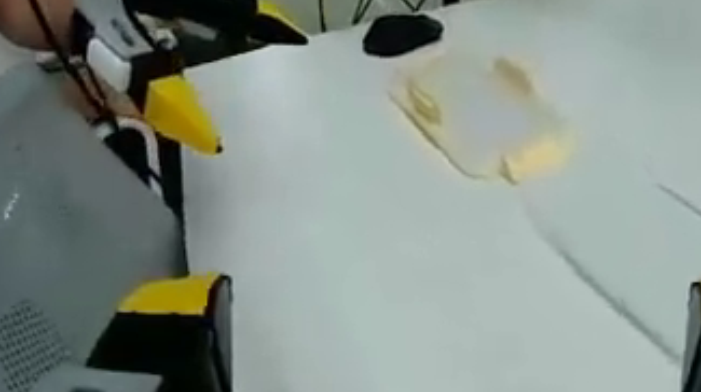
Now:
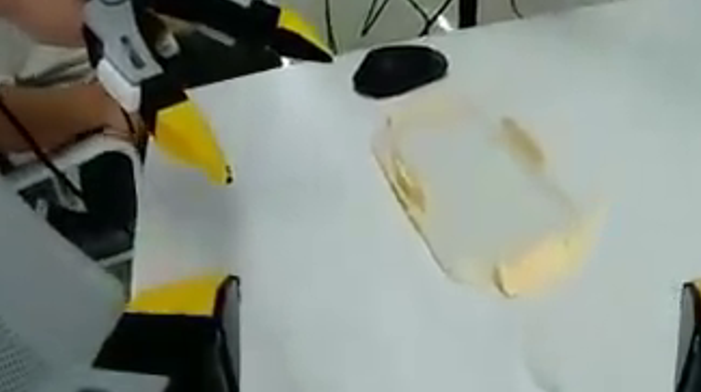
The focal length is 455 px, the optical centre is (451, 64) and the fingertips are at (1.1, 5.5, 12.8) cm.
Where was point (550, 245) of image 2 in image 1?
[547, 145]
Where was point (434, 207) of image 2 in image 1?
[448, 123]
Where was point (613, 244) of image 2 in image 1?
[600, 147]
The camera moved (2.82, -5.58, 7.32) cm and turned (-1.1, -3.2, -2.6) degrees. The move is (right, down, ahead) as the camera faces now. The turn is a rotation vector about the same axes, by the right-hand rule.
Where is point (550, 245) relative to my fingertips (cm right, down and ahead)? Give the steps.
Match in image 1: (547, 145)
Lens distortion: too large to triangulate
Depth by eye ≈ 27.5 cm
Right of the camera ≈ 6.5 cm
Down from the camera ≈ 11.8 cm
From the fingertips = (right, down, depth) − fingertips = (6.5, 11.8, 27.5) − (1.1, 5.5, 12.8) = (5.4, 6.3, 14.7) cm
Between the fingers? no
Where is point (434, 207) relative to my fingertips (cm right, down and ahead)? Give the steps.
Match in image 1: (448, 123)
Lens distortion: small
Without the rotation = (448, 123) rotated by (1.1, 3.2, 2.6) degrees = (471, 115)
Shift in y = 115 − 207 = -92 px
Pixels from centre = 115 − 64 = 51 px
Depth = (focal length × move down − pixels from centre × move ahead) ÷ shift = (455 × (-5.58) − 51 × 7.32) ÷ (-92) = (-2538.9 − 373.32) ÷ (-92) = -2912.22 ÷ (-92) = 31.7 cm
Right of the camera ≈ -1.2 cm
Down from the camera ≈ 10.3 cm
From the fingertips = (right, down, depth) − fingertips = (-1.2, 10.3, 31.7) − (1.1, 5.5, 12.8) = (-2.3, 4.8, 18.9) cm
Between the fingers? no
